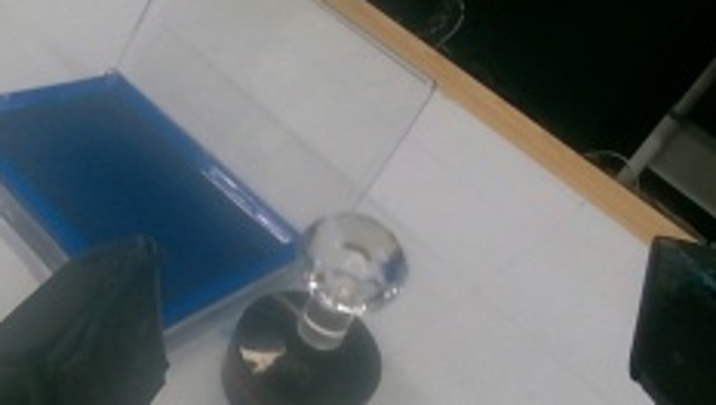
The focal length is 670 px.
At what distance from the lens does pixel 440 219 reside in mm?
355

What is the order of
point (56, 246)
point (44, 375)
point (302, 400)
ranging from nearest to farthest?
point (44, 375) → point (302, 400) → point (56, 246)

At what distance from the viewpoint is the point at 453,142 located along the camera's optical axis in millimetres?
423

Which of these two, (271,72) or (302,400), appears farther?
(271,72)

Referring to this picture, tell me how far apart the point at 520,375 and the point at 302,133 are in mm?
140

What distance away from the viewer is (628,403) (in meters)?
0.297

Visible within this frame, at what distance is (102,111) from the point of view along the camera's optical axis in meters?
0.295

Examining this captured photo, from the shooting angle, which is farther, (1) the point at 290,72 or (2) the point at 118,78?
(2) the point at 118,78

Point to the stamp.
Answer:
[311, 351]

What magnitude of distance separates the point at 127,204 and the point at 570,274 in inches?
9.06

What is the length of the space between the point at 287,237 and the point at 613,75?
1685 millimetres

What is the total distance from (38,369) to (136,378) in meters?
0.024

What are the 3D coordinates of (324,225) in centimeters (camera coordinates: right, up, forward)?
(-1.0, -0.7, 20.1)

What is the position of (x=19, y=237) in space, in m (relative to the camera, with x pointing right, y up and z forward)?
(-0.125, -0.013, 0.243)

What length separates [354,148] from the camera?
0.906 feet

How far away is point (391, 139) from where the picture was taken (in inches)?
10.58

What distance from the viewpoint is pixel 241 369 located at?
0.698 ft

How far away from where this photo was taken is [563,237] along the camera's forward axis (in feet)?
1.268
